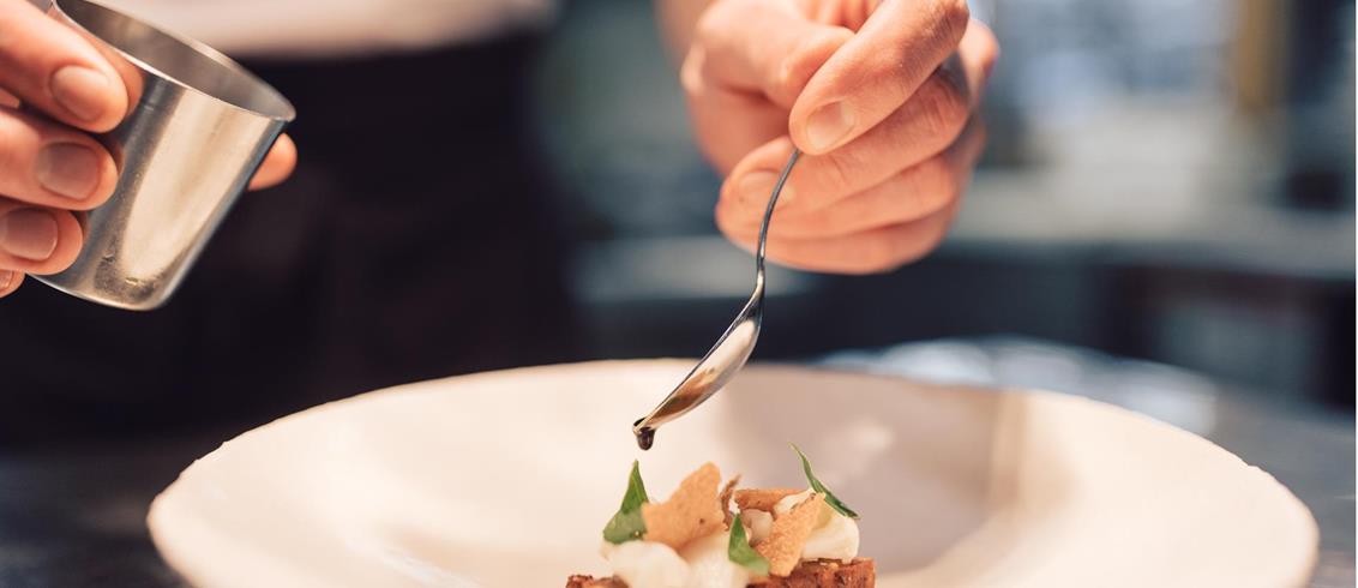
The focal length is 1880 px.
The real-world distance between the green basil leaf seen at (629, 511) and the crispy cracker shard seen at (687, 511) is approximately 1.6 cm.
